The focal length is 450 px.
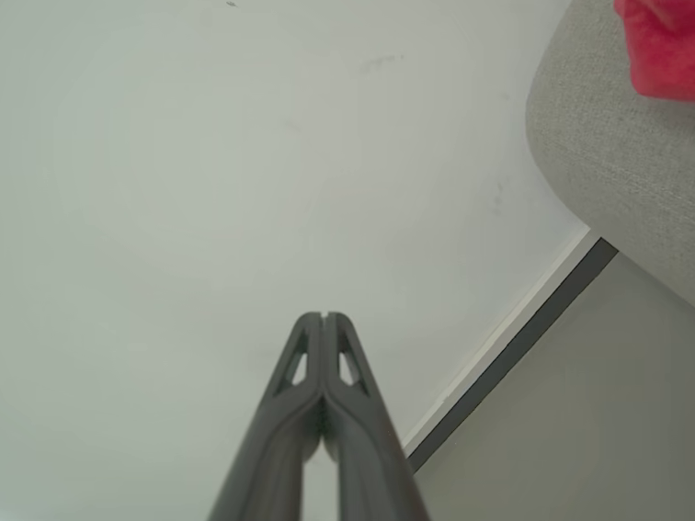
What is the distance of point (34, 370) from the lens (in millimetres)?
639

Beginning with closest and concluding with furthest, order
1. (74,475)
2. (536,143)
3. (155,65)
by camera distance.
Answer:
(536,143)
(155,65)
(74,475)

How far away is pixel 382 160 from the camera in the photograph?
55.5 centimetres

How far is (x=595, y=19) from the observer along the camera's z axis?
1.025 feet

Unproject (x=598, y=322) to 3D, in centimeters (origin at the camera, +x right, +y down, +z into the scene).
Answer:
(35.2, 8.7, 63.7)

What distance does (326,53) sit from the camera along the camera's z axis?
500 millimetres

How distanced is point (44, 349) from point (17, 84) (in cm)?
36.5

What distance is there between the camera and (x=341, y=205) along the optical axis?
1.884 feet

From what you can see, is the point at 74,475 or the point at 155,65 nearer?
the point at 155,65

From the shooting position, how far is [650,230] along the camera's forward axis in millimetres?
255

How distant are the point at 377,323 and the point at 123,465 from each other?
1.695 ft

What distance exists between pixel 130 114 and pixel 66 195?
0.438 feet

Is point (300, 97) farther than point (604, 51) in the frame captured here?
Yes

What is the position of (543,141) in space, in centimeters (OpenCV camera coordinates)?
(14.9, -9.0, 35.6)

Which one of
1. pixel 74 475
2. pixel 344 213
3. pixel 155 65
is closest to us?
pixel 155 65

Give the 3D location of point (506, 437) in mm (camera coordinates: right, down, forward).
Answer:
(249, 281, 696)

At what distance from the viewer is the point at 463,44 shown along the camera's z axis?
0.509 metres

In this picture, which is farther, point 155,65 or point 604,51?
point 155,65

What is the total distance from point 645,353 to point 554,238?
0.600 ft

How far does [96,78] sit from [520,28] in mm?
463

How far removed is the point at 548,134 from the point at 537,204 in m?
0.270

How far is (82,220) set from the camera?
551 millimetres

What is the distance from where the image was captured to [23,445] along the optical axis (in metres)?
0.700
